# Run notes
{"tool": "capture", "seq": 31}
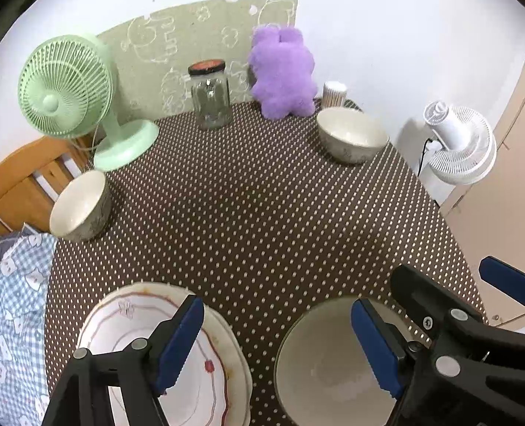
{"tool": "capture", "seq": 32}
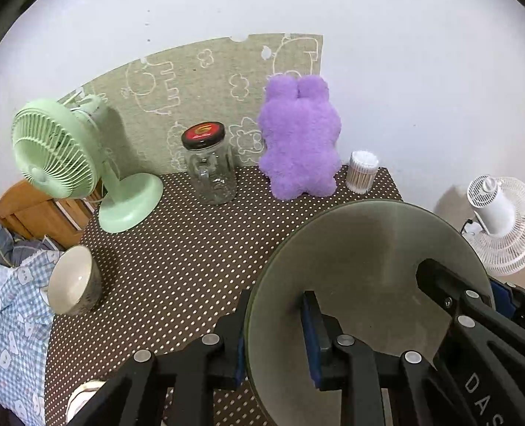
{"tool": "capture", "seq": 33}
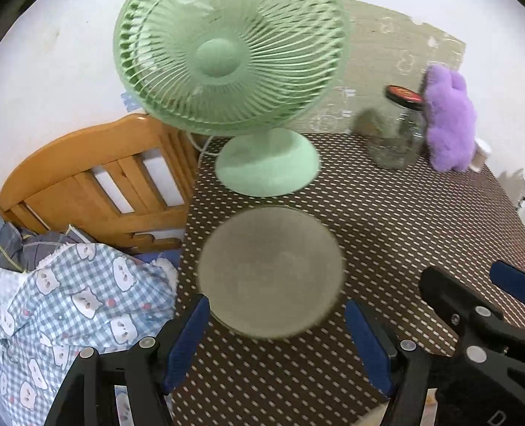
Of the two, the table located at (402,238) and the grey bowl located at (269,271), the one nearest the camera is the grey bowl.
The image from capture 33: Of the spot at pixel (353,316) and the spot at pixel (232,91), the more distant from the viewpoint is the spot at pixel (232,91).
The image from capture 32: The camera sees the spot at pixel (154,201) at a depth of 426mm.
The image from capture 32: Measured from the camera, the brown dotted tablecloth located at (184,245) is 357mm away.
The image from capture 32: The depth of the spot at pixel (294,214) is 385mm.
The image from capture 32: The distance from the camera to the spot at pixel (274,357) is 88mm.
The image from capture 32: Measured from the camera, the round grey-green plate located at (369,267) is 122mm away.
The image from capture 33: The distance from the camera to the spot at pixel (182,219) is 570mm.
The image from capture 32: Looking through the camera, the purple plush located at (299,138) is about 341mm away.
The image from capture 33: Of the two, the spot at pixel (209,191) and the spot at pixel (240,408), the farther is the spot at pixel (209,191).
